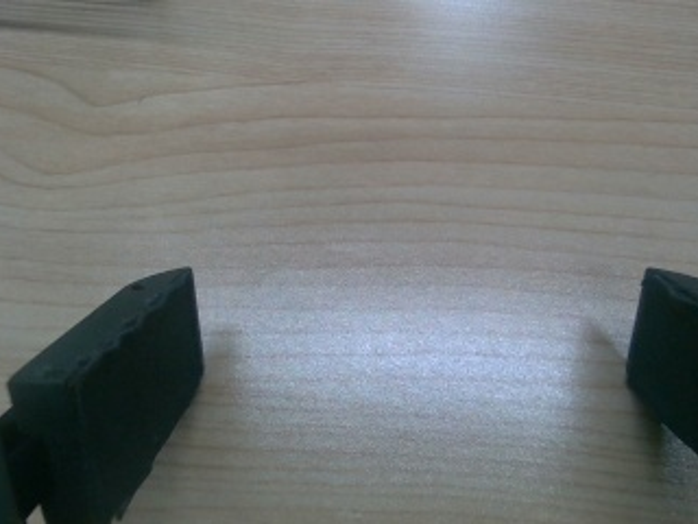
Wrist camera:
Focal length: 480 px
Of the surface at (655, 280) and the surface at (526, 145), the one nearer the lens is the surface at (655, 280).
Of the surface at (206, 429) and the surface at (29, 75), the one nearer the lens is the surface at (206, 429).
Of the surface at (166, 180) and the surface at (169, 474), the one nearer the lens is the surface at (169, 474).
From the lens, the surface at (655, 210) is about 11.7 cm away.
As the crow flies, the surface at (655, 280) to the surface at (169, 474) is 9.6 cm.
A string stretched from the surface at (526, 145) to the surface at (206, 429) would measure 10.6 cm.
